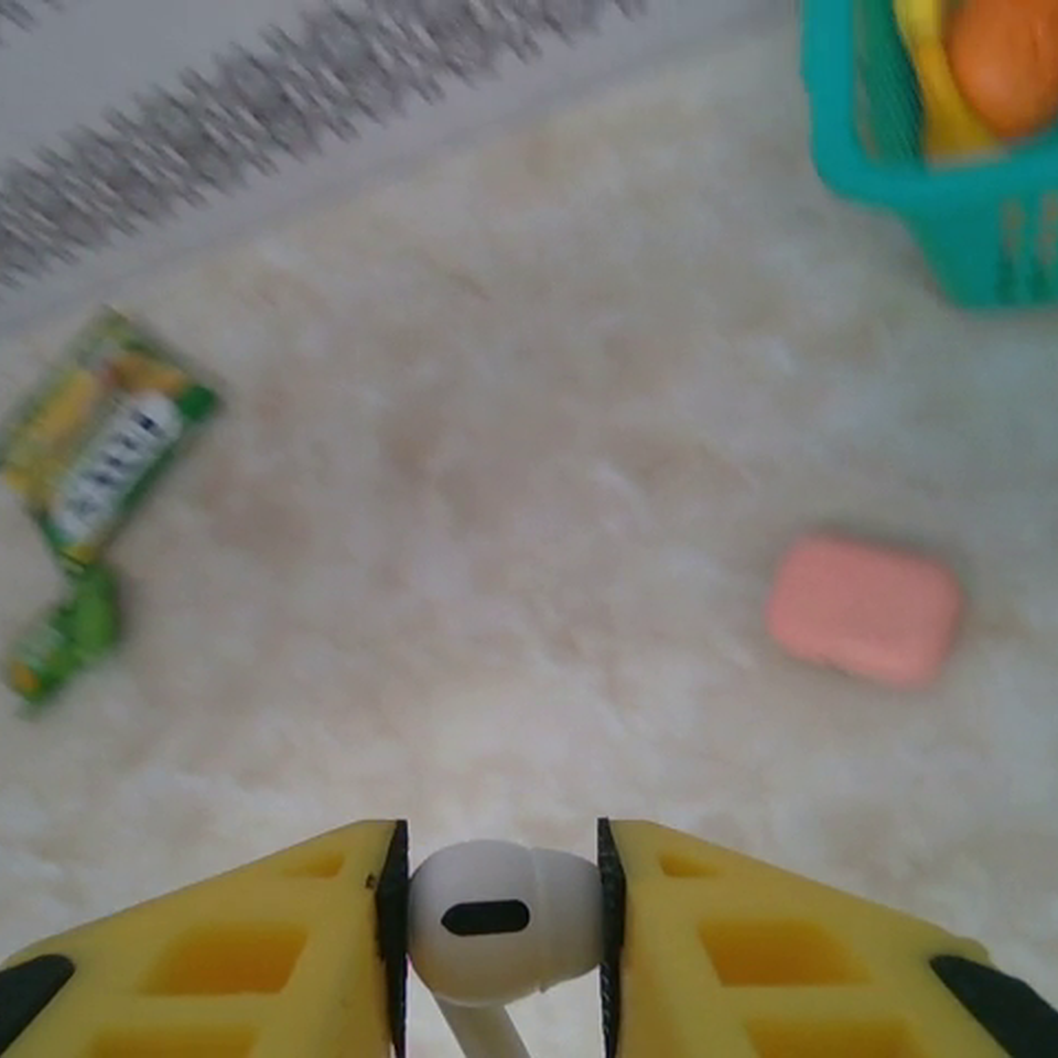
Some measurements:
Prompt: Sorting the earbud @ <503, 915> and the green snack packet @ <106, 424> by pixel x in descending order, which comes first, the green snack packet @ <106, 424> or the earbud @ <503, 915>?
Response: the earbud

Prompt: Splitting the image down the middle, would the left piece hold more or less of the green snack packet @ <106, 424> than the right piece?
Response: more

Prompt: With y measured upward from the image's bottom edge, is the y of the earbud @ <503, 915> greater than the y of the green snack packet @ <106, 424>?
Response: no

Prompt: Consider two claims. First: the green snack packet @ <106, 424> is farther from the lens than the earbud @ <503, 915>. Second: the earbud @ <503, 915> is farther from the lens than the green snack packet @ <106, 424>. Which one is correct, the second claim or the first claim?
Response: the first claim

